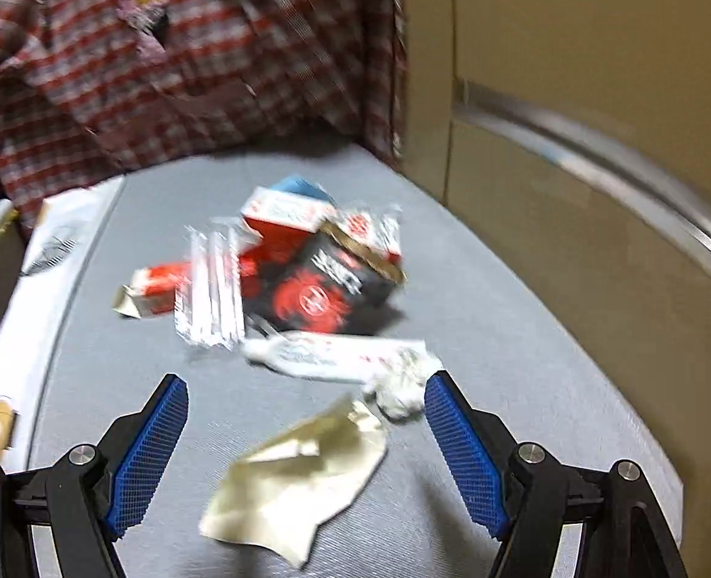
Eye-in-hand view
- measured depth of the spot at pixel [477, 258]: 12.8 in
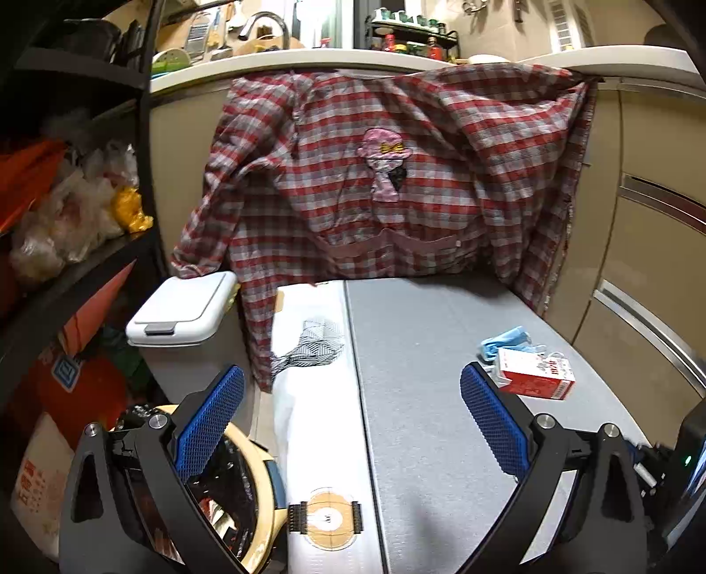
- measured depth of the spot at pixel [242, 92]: 16.7 in
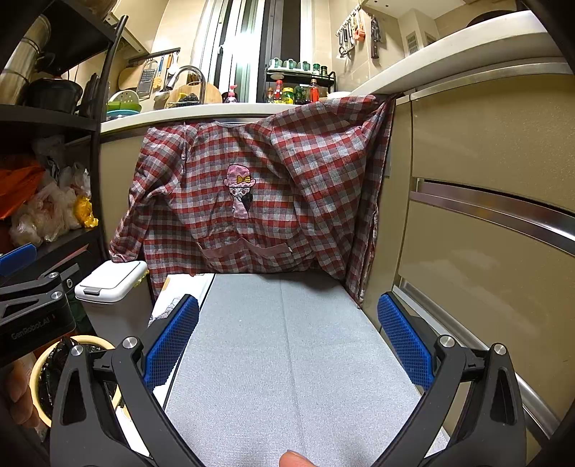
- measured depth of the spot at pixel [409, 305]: 12.7 in
